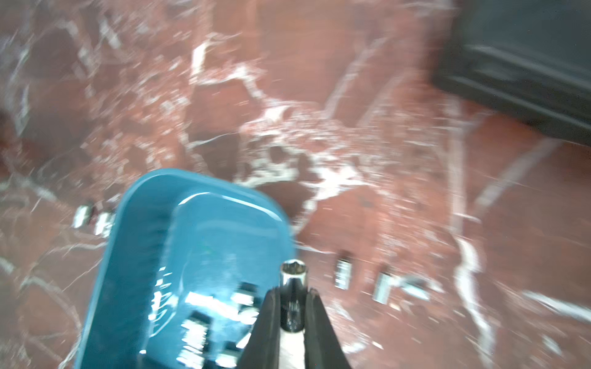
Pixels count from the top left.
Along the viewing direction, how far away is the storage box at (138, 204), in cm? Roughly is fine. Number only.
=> 19
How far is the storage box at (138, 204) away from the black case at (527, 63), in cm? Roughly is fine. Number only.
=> 34
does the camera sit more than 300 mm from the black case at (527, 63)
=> No
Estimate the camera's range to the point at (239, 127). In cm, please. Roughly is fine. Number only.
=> 25
